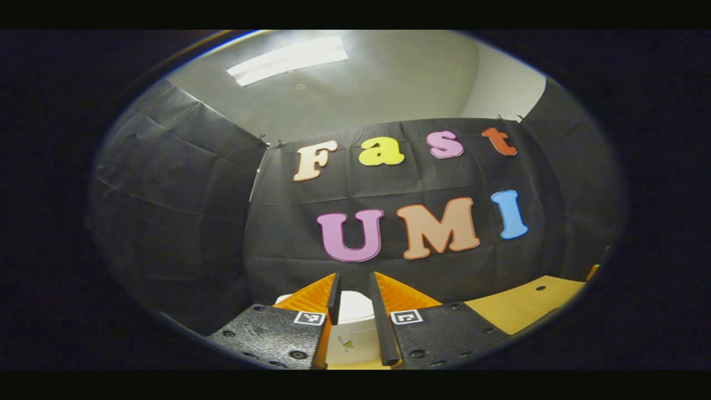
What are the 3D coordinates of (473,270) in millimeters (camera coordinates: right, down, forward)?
(509, 338, 576)

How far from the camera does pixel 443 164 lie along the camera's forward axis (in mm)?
728

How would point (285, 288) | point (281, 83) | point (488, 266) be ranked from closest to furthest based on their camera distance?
point (488, 266), point (285, 288), point (281, 83)

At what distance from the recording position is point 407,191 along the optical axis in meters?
0.73

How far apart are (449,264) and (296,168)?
95.5 centimetres

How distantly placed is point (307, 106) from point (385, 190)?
1.52 m

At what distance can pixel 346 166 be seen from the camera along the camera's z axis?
0.88m

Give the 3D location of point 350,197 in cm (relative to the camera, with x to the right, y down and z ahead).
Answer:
(-2.4, -2.2, 80.5)

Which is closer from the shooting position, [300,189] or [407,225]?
[407,225]

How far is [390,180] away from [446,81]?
1.66 m

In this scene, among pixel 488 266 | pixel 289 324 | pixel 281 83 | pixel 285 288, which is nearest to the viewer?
pixel 289 324

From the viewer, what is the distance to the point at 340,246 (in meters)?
0.77

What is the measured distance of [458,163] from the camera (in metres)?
0.71

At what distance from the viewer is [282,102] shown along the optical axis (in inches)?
57.88

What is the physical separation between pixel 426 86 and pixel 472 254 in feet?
6.09

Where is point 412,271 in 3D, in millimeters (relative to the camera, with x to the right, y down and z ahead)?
(240, 333, 660)

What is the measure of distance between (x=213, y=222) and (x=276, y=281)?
46.4 centimetres

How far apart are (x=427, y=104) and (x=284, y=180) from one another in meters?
1.80

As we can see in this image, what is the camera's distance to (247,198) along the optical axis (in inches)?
35.25

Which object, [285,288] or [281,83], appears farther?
[281,83]

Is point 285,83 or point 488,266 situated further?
point 285,83

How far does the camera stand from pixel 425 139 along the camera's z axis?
0.82 metres

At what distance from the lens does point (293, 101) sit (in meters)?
1.48
